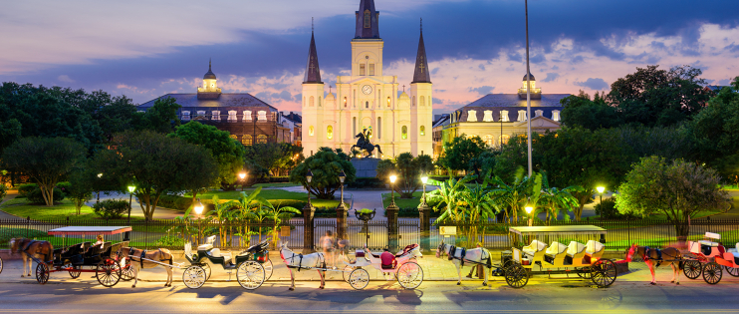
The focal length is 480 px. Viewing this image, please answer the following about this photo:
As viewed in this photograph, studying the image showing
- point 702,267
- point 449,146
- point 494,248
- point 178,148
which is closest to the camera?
point 702,267

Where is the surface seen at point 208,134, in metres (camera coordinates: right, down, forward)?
(-16.39, -2.33, 48.54)

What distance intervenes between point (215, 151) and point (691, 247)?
41919 millimetres

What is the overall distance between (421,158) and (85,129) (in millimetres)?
42351

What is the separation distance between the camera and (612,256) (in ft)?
55.8

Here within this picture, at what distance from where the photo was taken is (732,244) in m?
19.3

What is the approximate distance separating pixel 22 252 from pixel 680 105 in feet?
202

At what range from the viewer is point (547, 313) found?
10844 millimetres

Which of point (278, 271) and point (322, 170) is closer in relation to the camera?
point (278, 271)

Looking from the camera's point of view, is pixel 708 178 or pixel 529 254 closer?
pixel 529 254

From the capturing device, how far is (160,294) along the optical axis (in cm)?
1252

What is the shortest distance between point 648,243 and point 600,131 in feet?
36.4

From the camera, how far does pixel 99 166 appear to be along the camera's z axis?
1045 inches

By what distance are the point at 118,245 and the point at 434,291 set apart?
918 centimetres

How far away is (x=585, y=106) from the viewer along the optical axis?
191ft

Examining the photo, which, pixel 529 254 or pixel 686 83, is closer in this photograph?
pixel 529 254

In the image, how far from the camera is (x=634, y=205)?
2064 cm

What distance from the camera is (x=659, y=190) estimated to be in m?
19.6

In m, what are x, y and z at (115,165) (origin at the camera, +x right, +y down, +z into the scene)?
(-14.06, 0.50, 26.31)

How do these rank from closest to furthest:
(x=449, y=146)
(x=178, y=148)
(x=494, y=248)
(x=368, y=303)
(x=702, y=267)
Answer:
(x=368, y=303) → (x=702, y=267) → (x=494, y=248) → (x=178, y=148) → (x=449, y=146)

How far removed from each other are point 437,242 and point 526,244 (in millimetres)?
3592

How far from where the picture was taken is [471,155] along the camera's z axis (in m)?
66.1

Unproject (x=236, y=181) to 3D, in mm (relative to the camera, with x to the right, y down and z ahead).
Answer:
(-15336, 2875, 54954)
